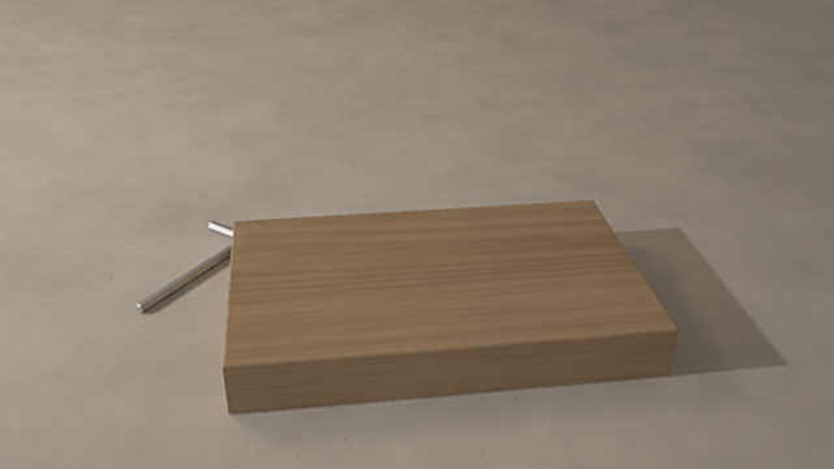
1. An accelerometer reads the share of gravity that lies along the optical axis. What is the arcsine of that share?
31°
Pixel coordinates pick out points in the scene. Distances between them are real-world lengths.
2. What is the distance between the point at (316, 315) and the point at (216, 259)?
4.2 inches
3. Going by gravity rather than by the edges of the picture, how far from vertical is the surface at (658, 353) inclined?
0°
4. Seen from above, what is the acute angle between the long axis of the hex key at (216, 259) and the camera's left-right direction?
57°
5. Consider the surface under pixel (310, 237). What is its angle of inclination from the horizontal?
0°
